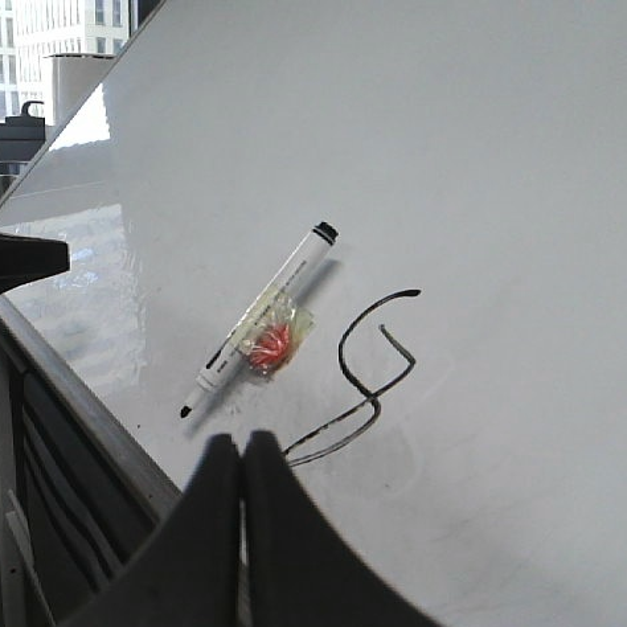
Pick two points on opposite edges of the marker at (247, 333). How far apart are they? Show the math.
Real size ≈ 14.4 cm
Edge pixels: (181, 417), (331, 227)
Apparent size = √((331 - 181)² + (417 - 227)²) = 242 px
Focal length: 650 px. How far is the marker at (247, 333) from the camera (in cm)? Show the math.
Depth = focal length × real size / apparent size = 650 × 14.4 / 242 = 38.7 cm
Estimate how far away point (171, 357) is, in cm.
44.1
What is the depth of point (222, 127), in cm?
58.3
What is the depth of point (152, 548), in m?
0.076
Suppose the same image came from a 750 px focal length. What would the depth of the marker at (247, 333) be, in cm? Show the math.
Depth = focal length × real size / apparent size = 750 × 14.4 / 242 = 44.6 cm
